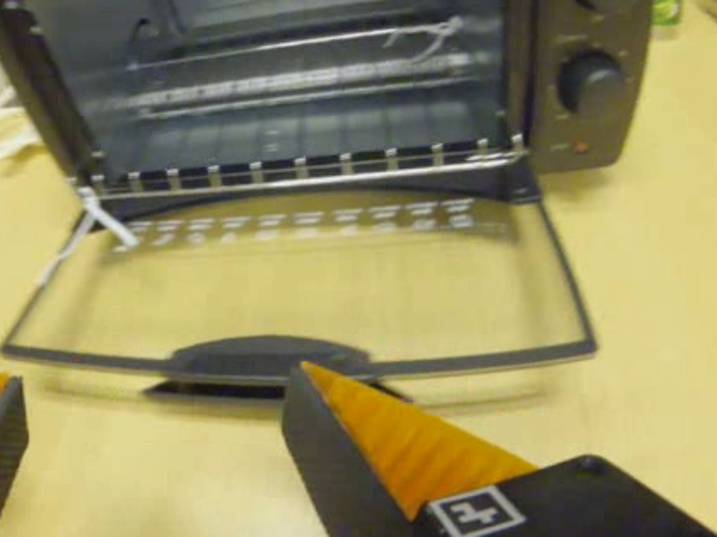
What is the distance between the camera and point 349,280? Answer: approx. 28.5 cm
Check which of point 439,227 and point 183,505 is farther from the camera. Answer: point 439,227
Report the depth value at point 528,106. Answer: approx. 26.9 cm
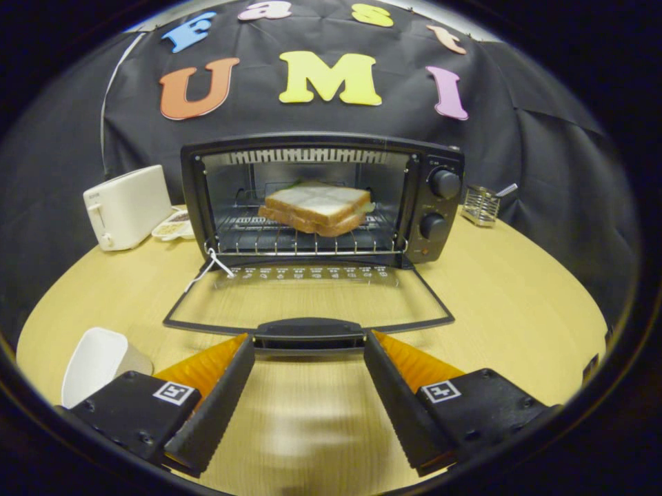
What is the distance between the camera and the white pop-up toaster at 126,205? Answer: approx. 27.7 cm
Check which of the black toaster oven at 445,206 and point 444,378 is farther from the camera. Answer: the black toaster oven at 445,206
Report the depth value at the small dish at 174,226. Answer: approx. 37.3 cm
